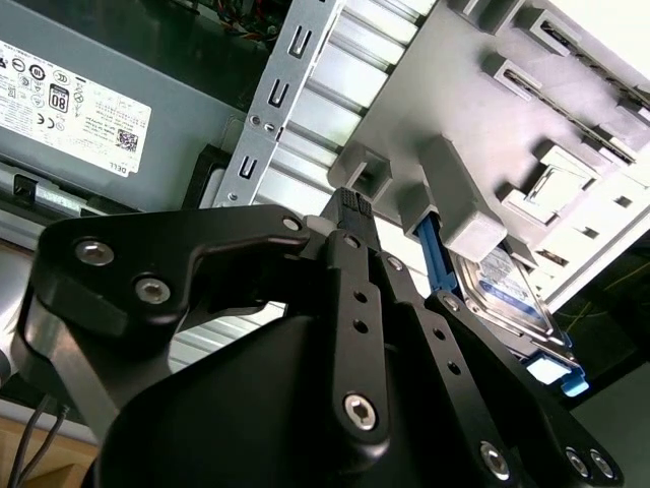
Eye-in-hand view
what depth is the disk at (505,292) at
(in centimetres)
29.8cm.
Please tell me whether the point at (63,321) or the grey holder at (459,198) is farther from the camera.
The grey holder at (459,198).
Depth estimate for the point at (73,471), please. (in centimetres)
91.8cm.
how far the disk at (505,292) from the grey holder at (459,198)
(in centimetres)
9.2cm.
